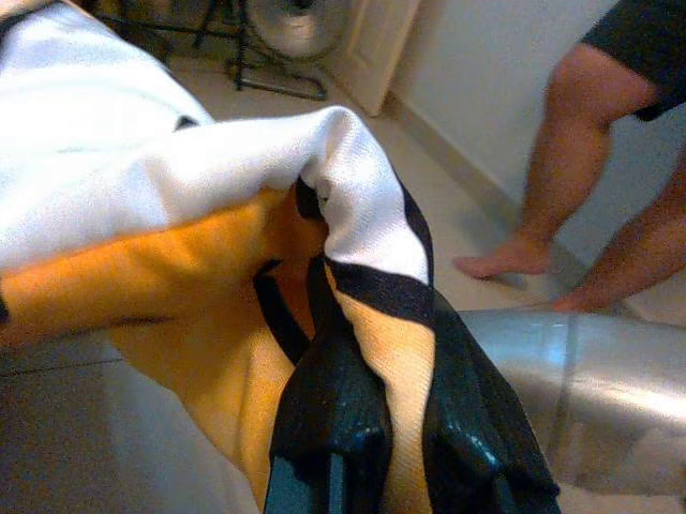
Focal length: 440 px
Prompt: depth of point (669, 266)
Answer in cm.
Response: 88.2 cm

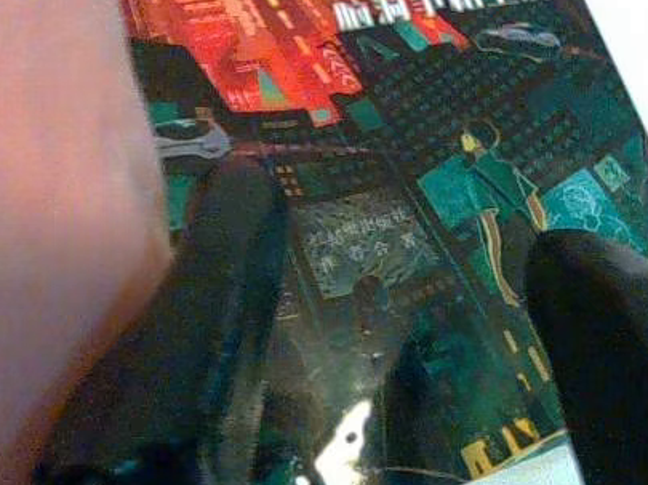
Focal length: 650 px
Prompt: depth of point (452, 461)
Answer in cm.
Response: 13.4 cm

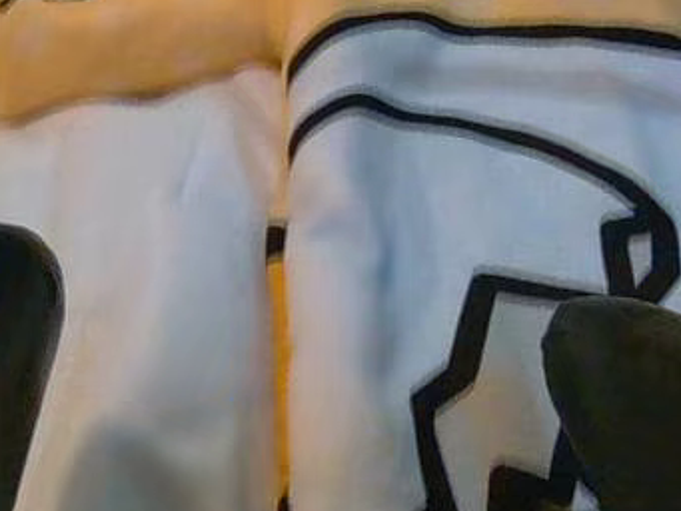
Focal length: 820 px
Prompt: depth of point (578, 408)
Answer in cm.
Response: 10.4 cm

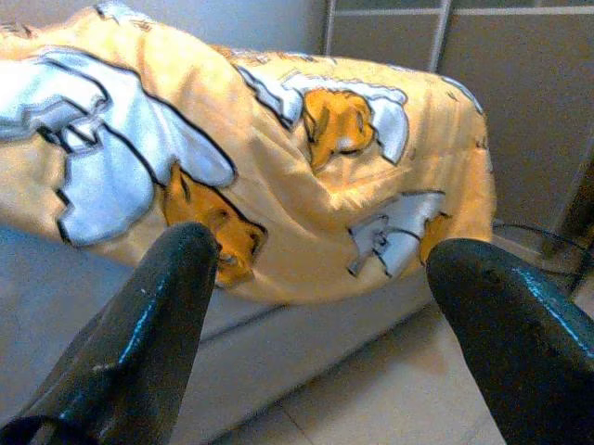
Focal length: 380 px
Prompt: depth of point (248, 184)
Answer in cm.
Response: 43.2 cm

